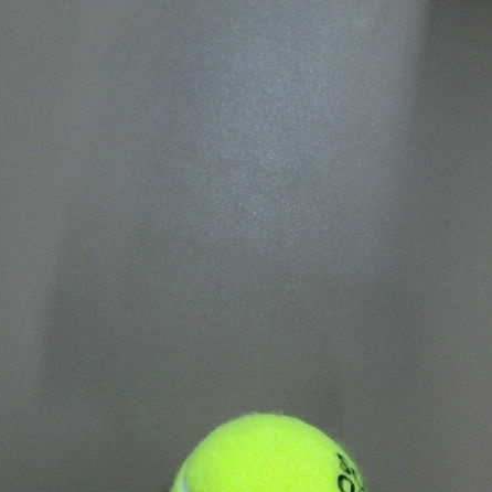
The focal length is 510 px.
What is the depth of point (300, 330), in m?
0.221
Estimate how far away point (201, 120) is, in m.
0.236
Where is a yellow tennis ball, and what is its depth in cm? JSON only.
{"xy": [267, 471], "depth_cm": 15.3}
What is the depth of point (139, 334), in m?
0.216
